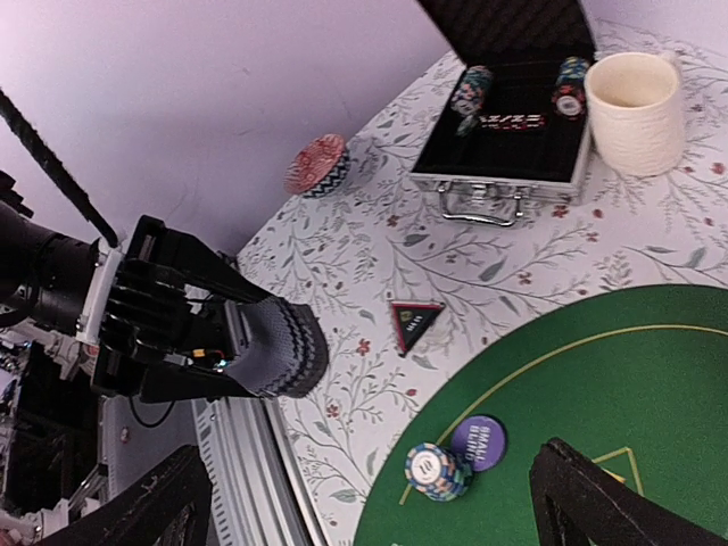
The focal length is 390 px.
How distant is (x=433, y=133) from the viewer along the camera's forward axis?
465 millimetres

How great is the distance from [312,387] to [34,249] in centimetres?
17.2

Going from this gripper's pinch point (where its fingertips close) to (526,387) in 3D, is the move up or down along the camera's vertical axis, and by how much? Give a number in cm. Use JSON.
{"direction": "down", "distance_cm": 4.3}

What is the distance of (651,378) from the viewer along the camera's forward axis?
0.754 feet

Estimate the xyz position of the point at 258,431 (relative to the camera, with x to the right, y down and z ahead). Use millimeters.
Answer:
(-134, 201, 446)

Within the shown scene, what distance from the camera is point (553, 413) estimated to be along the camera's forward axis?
266 mm

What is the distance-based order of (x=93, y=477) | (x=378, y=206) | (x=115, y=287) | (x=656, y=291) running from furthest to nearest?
(x=93, y=477) → (x=378, y=206) → (x=656, y=291) → (x=115, y=287)

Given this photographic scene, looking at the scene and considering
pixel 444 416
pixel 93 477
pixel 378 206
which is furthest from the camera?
pixel 93 477

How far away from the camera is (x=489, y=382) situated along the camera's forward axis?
311mm

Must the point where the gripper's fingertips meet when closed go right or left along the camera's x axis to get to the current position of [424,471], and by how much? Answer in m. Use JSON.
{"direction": "right", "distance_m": 0.045}

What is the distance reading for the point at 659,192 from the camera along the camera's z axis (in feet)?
0.940

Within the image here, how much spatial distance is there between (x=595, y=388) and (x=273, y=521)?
1.173 feet

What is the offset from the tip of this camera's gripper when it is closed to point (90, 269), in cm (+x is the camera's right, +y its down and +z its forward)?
(-15.2, -5.3, 8.2)

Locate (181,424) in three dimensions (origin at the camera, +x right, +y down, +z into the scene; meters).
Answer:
(-0.299, 0.249, 0.546)

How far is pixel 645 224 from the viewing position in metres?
0.285

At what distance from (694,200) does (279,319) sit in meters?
0.360

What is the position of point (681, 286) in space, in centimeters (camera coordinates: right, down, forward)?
(25.6, 1.2, 24.2)

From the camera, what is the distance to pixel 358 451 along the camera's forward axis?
0.354 meters

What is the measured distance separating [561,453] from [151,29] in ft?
2.221

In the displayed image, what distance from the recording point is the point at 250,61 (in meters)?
0.555

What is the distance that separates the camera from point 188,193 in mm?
648

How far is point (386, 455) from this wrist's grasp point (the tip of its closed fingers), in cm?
27.1

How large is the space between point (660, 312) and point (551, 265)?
0.111 meters

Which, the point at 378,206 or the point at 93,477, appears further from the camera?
the point at 93,477

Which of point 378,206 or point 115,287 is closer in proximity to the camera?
point 115,287

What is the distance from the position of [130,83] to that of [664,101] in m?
0.695

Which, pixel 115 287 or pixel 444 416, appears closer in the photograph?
pixel 115 287
